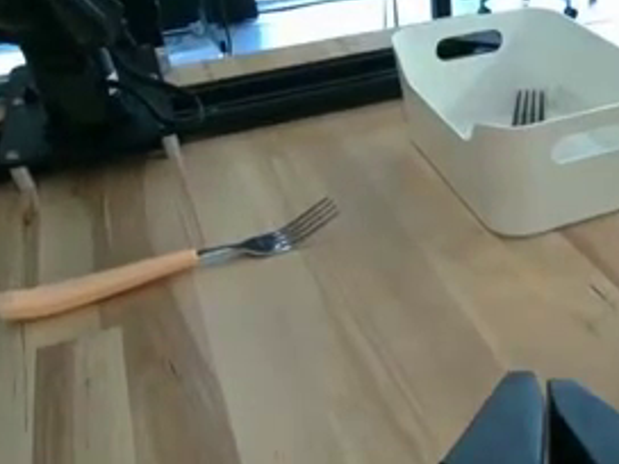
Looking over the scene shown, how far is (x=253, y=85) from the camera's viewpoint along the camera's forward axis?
68.6cm

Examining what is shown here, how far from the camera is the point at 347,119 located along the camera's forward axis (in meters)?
0.64

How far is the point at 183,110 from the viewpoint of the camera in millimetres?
657

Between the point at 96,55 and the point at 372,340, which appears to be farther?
the point at 96,55

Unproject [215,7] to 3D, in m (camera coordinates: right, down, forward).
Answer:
(-0.341, -0.871, 3.108)

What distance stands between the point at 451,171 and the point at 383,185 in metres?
0.06

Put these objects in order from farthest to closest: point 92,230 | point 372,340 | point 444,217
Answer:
point 92,230
point 444,217
point 372,340

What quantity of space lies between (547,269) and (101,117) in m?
0.37

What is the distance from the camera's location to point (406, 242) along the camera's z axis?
0.47m

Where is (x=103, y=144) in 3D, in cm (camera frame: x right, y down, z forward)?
(-15.0, -6.5, 62.0)

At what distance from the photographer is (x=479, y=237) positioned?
468mm

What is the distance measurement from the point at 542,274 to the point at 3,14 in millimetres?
395

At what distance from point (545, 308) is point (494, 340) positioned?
0.128ft

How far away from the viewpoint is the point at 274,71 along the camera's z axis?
2.315 ft

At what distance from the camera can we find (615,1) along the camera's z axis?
328.7cm

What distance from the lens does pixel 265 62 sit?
0.75m

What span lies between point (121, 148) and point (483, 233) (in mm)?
301

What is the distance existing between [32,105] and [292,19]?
285.8cm

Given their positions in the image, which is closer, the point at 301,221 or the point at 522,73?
the point at 301,221

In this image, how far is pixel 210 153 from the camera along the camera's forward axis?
621 millimetres

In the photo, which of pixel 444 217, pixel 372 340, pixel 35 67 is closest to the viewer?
pixel 372 340

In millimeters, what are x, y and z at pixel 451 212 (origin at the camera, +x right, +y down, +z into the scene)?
(97, -13, 496)

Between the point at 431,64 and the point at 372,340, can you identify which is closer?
the point at 372,340
